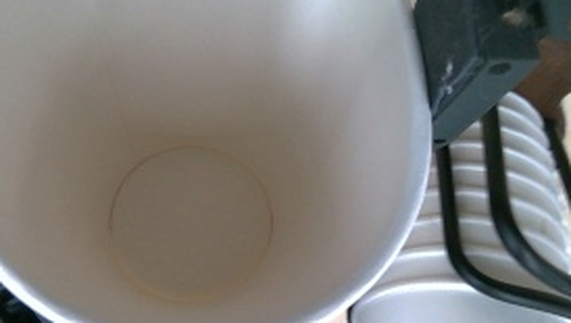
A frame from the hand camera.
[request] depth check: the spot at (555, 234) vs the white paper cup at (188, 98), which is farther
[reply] The spot at (555, 234) is farther.
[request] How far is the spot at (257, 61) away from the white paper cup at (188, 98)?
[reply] Roughly 3.2 cm.
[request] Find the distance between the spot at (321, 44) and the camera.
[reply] Its depth is about 10.5 cm.
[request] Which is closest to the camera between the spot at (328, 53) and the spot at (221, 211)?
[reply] Should be the spot at (328, 53).
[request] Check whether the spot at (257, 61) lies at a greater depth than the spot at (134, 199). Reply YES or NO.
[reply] NO
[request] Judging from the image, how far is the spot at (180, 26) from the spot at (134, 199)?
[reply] The distance is about 7.1 cm.
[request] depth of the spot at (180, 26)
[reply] It's 11.4 cm away.
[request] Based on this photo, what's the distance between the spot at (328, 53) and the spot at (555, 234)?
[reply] About 14.0 cm.
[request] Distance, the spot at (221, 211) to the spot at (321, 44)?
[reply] That's roughly 8.3 cm.
